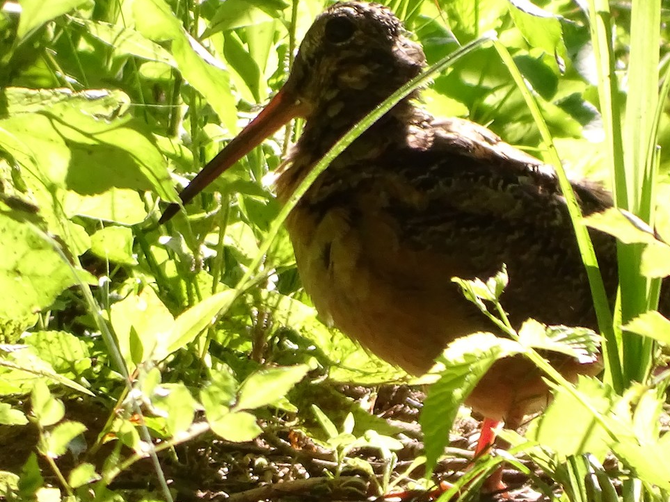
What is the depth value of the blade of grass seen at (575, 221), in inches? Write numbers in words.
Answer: Seventeen inches.
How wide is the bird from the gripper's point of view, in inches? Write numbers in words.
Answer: Four inches.
